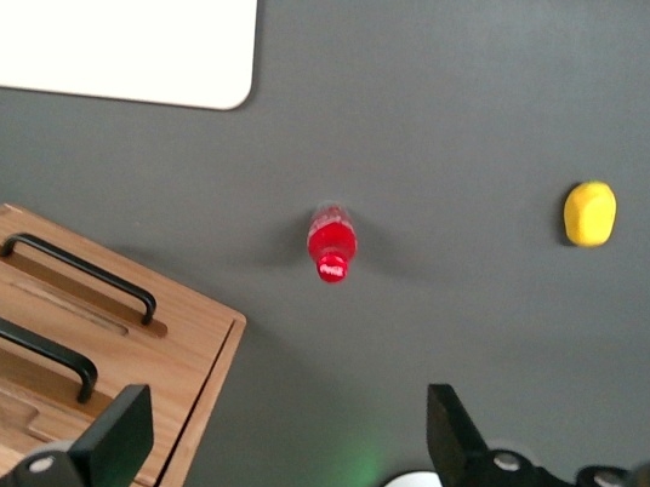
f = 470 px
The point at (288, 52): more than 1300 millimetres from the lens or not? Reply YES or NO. NO.
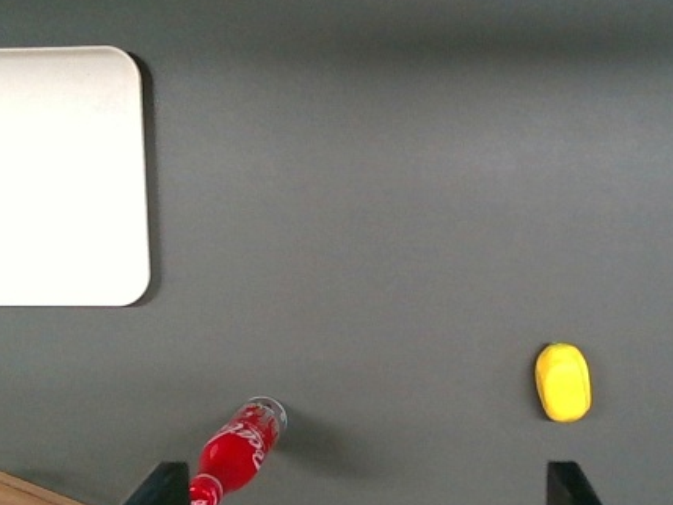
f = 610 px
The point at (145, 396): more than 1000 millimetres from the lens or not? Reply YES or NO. NO.
